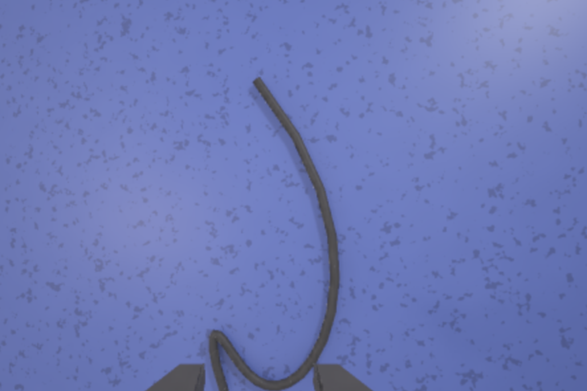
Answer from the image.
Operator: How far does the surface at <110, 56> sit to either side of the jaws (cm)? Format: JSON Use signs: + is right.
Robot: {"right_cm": -10.5}
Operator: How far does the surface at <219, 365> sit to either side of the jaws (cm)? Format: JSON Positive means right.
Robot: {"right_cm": -2.6}
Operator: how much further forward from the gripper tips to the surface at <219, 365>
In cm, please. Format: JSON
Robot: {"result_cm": 12.1}
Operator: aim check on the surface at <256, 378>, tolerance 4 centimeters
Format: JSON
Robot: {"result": false}
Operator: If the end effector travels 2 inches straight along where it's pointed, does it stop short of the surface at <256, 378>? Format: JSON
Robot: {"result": true}
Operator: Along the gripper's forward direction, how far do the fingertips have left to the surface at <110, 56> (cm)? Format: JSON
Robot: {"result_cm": 18.4}
